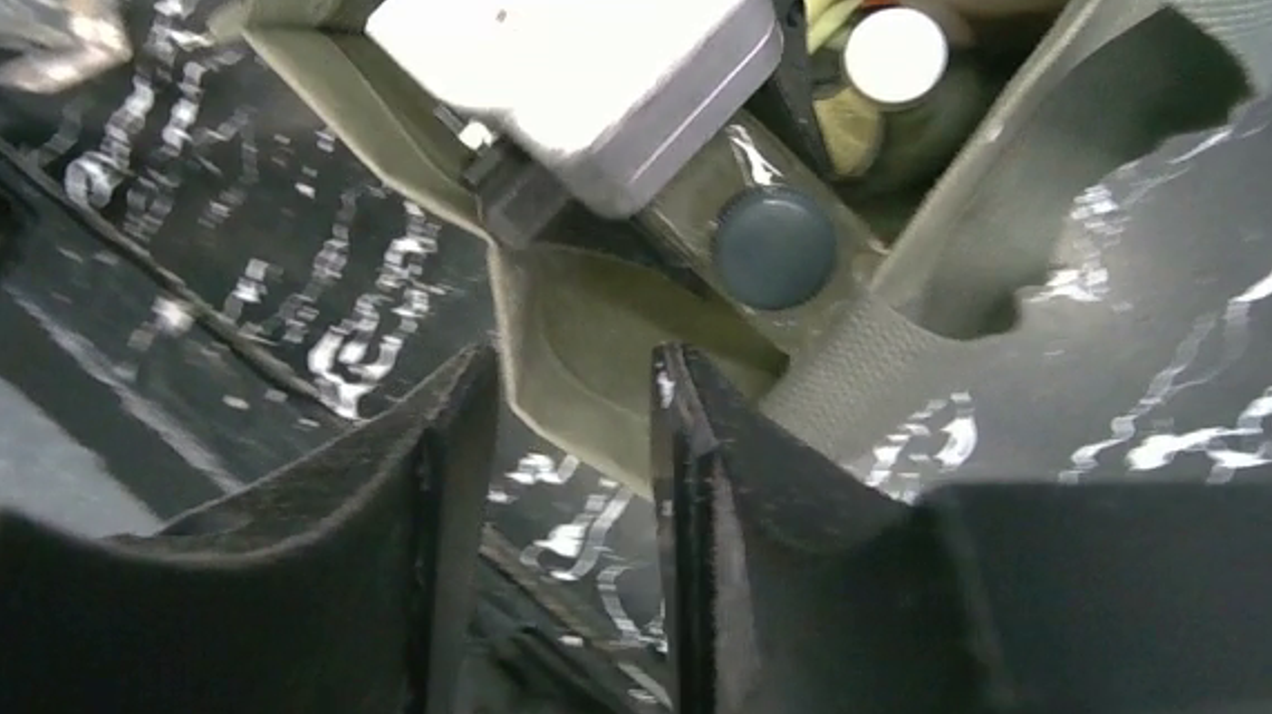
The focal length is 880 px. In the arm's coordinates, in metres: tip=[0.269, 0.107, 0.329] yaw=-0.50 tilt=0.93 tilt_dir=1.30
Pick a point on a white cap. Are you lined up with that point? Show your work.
White cap: pixel (895, 54)
Spot straight below the gripper: (764, 298)
Error right in the image: about 0.059 m
Error up in the image: about 0.084 m
Image right, in the arm's axes = (cos(yaw), sin(yaw)) = (cos(-0.50), sin(-0.50)) = (0.878, -0.479)
Image up, in the arm's axes = (-sin(yaw), cos(yaw)) = (0.479, 0.878)
Move = error right * image right + error up * image up = 0.059 * (0.878, -0.479) + 0.084 * (0.479, 0.878) = (0.092, 0.045) m
New position = tip + move = (0.269, 0.107) + (0.092, 0.045) = (0.361, 0.152) m
Distance to move = sqrt(0.092^2 + 0.045^2) = 0.102 m
Lined up (within 0.02 m)? 0.102 >= 0.02, so no
